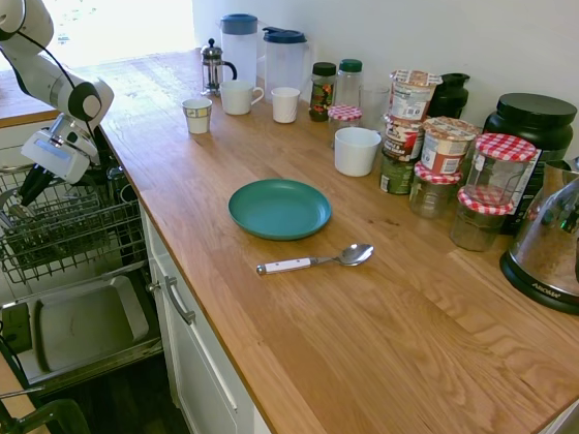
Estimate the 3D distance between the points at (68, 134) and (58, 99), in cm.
9.1
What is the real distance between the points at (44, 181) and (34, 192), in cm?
3.6
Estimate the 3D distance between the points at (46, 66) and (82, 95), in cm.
10.4
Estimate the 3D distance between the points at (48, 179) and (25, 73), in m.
0.242
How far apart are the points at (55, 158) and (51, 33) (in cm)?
33.0
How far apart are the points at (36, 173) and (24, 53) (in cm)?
35.0
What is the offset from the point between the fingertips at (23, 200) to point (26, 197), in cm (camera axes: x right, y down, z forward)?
1.4, -0.7, -1.2
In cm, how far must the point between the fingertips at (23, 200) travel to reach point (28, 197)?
2.0
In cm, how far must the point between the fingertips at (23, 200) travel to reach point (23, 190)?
2.5
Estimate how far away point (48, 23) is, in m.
0.692
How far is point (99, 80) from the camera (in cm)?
98.1
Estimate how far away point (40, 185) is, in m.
0.961
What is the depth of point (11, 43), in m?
0.674
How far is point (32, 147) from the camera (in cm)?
100.0
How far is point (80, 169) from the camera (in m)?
0.942
